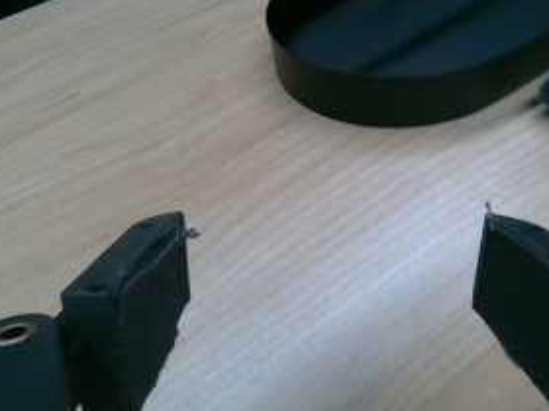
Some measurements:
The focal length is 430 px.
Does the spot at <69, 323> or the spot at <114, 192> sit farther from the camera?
The spot at <114, 192>.

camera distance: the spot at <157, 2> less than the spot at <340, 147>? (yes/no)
No.

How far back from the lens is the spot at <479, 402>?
About 13 cm.

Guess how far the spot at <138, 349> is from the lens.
Around 7 cm.

